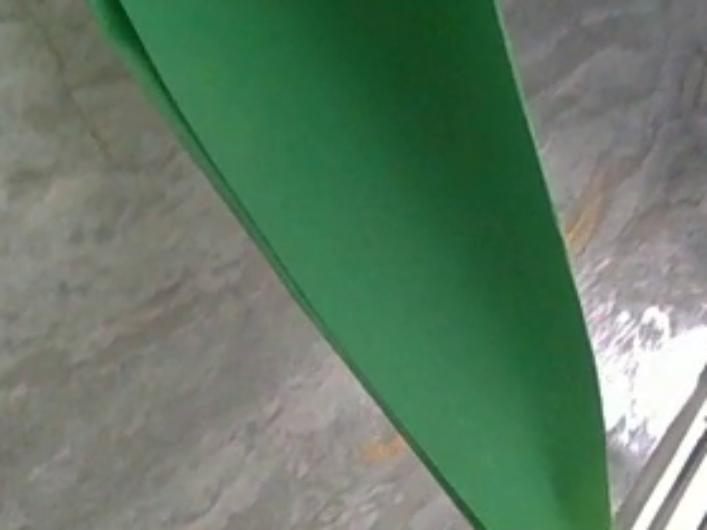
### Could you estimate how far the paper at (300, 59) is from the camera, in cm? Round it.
Roughly 9 cm from the viewpoint.

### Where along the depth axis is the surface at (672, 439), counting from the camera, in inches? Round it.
The depth is 10 in.

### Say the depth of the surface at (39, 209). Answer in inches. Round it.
About 4 in from the camera.

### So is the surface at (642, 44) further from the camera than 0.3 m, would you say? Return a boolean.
False

